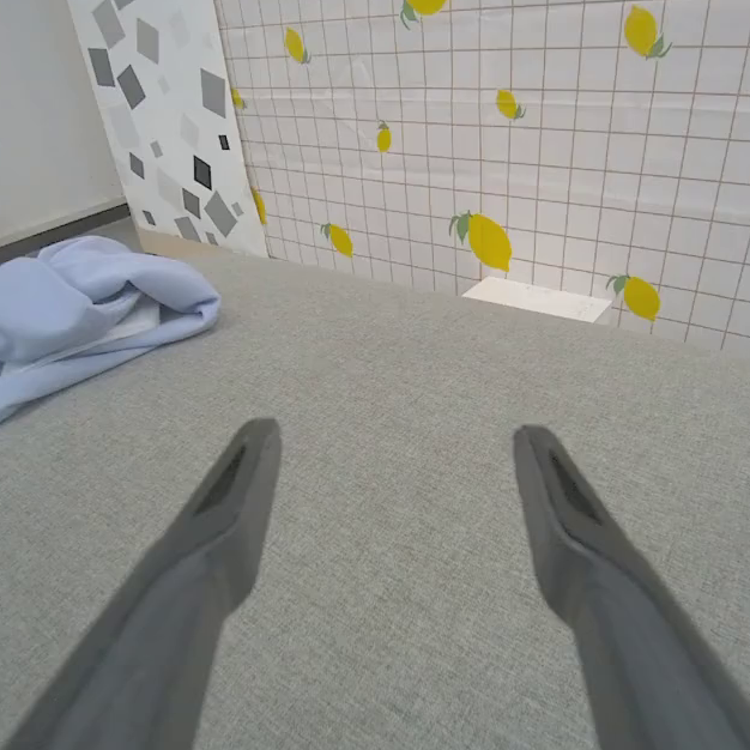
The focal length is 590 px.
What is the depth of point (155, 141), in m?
1.421
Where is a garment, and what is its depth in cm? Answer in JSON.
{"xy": [16, 322], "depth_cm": 36.8}
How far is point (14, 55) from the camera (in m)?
1.669
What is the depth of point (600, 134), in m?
0.807
